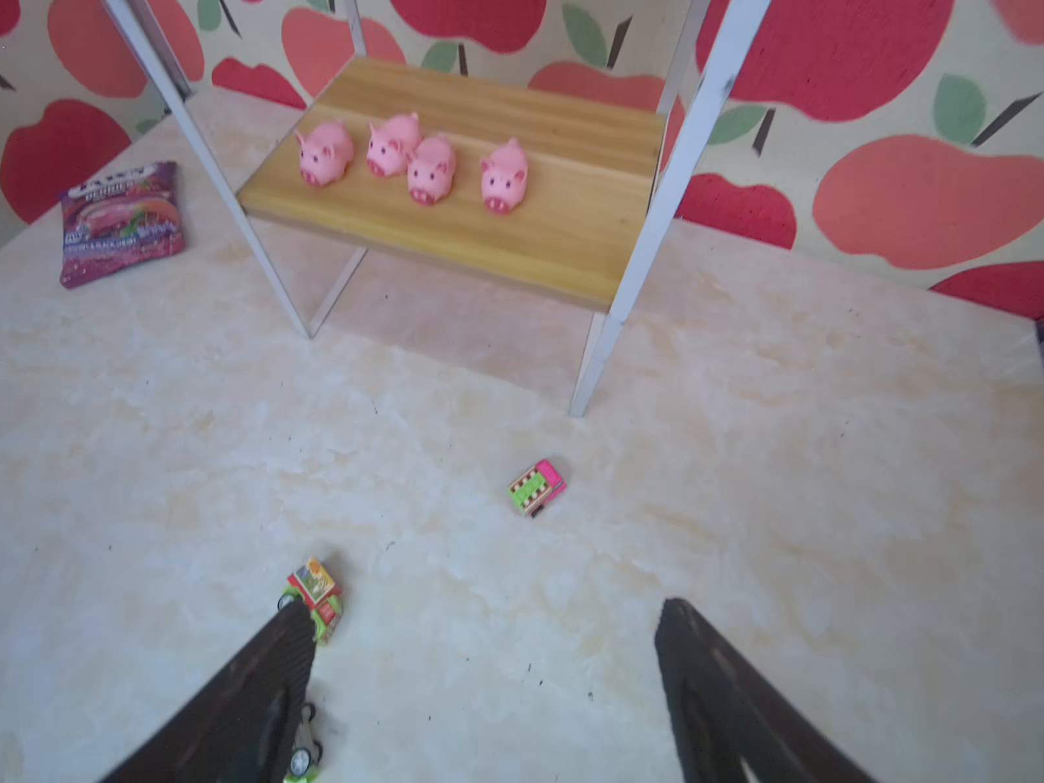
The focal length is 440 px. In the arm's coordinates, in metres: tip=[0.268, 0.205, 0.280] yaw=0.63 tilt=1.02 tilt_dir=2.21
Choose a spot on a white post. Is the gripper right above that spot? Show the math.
White post: pixel (162, 79)
Spot straight below the gripper: (489, 650)
Gap right in the image ≈ -0.176 m
Gap up in the image ≈ 0.254 m
Image right, in the arm's axes = (cos(yaw), sin(yaw)) = (cos(0.63), sin(0.63)) = (0.808, 0.589)
Image up, in the arm's axes = (-sin(yaw), cos(yaw)) = (-0.589, 0.808)
Move = gap right * image right + gap up * image up = -0.176 * (0.808, 0.589) + 0.254 * (-0.589, 0.808) = (-0.292, 0.102) m
Target = tip + move = (0.268, 0.205) + (-0.292, 0.102) = (-0.024, 0.307) m
Distance to move = sqrt((-0.292)^2 + 0.102^2) = 0.309 m
Lined up (within 0.02 m)? 0.309 >= 0.02, so no
